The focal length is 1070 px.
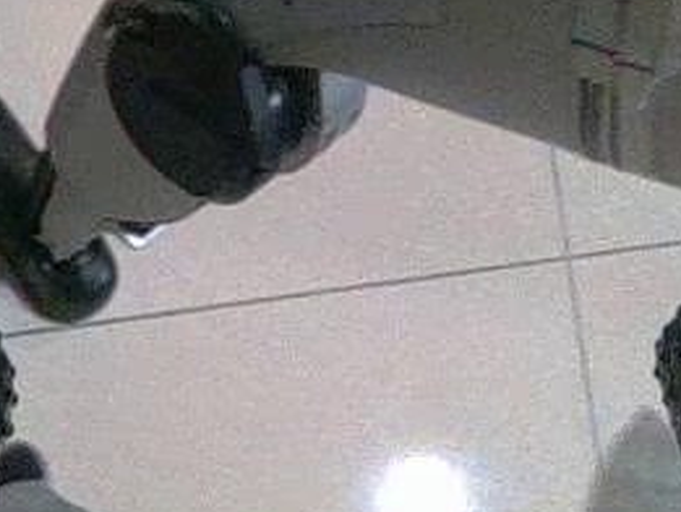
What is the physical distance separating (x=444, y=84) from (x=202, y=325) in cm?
44.4

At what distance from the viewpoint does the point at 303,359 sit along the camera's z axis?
29.04 inches

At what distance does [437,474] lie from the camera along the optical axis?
0.79 metres

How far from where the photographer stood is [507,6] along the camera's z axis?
24.2 centimetres

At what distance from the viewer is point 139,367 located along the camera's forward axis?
0.67m

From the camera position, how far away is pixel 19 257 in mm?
624

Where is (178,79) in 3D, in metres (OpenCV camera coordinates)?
(-0.054, -0.058, 0.349)

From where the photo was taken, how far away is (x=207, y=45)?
0.33 m

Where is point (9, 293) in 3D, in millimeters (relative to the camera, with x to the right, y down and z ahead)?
(-202, 23, 634)

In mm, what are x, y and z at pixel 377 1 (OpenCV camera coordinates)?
(9, -65, 275)

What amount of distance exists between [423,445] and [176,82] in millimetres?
496

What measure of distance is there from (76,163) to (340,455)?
1.123 feet

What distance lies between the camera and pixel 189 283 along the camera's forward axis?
2.285ft

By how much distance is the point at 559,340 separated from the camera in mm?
870

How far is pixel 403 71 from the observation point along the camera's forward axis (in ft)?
0.94
